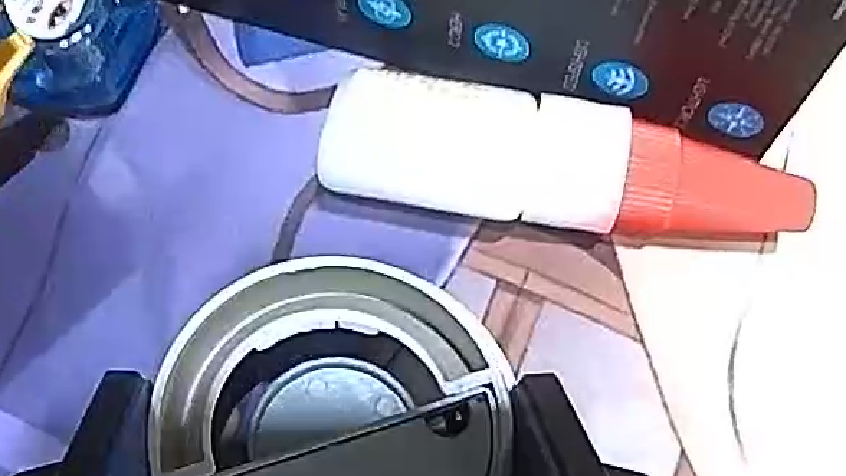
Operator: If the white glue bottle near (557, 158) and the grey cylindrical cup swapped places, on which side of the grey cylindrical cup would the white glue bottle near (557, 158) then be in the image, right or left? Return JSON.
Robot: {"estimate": "left"}
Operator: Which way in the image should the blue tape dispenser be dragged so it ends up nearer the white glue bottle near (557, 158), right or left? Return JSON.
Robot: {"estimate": "right"}
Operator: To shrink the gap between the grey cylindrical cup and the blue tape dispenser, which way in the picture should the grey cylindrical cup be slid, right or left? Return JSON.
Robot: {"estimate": "left"}
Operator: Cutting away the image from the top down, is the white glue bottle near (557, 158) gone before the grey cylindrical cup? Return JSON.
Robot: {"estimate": "yes"}
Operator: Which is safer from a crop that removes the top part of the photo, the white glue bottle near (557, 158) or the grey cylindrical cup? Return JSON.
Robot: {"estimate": "the grey cylindrical cup"}
